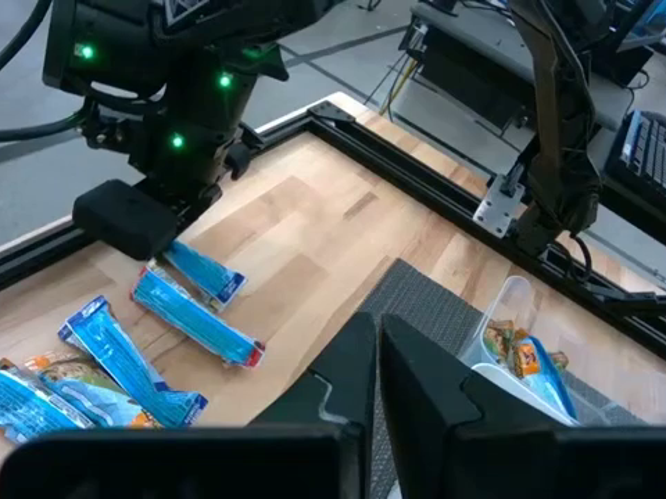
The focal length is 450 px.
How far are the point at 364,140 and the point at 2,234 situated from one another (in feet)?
4.03

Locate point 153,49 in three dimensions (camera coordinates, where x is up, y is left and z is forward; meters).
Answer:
(0.128, 0.115, 0.288)

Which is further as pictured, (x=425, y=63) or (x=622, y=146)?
(x=425, y=63)

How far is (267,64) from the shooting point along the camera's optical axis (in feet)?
1.04

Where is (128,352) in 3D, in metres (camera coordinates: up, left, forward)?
(-0.075, 0.149, 0.325)

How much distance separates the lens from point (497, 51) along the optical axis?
0.84 m

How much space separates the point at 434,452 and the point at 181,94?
311mm

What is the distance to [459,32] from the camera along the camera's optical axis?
0.86 meters

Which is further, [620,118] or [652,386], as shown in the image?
[620,118]

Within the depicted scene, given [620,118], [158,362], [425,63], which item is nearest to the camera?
[158,362]

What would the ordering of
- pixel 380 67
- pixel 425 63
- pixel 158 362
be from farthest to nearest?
pixel 380 67, pixel 425 63, pixel 158 362

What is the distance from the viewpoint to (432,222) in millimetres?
627

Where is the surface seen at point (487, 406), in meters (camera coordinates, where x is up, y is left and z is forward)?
(-0.022, -0.021, 0.062)

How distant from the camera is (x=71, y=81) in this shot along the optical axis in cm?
29.0

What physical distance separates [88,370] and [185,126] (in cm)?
18.5

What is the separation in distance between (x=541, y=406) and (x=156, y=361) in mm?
304

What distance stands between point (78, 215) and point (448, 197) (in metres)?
0.51

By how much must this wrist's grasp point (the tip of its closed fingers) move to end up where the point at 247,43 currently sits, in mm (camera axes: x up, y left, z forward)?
(154, 66, 184)

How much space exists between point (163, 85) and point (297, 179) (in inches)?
11.28

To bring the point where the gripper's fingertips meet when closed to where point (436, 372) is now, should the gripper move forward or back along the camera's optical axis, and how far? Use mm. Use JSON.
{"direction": "back", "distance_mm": 36}

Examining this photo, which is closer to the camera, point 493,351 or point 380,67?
point 493,351

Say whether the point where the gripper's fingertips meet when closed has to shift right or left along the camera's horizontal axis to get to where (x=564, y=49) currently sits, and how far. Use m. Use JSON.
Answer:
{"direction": "right", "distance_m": 0.192}

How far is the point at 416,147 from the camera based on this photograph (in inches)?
29.71

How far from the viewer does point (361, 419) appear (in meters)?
0.06

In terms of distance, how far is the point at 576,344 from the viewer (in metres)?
0.55

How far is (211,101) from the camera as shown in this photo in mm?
315

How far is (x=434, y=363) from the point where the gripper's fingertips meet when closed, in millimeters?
33
